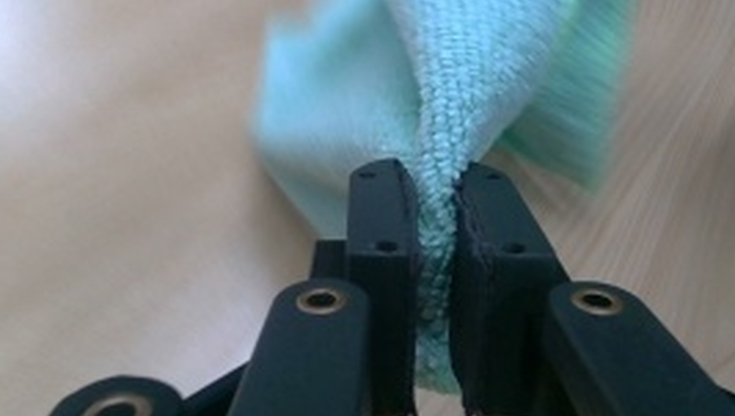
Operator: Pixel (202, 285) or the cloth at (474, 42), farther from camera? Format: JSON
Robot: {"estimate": "pixel (202, 285)"}
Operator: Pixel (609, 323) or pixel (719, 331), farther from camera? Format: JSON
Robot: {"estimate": "pixel (719, 331)"}
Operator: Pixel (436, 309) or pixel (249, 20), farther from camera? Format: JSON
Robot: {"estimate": "pixel (249, 20)"}
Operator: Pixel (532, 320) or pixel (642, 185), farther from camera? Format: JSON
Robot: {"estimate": "pixel (642, 185)"}
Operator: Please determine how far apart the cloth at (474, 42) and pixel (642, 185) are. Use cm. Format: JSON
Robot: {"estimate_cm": 14.7}
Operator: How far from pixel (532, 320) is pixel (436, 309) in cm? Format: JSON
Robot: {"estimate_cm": 1.9}
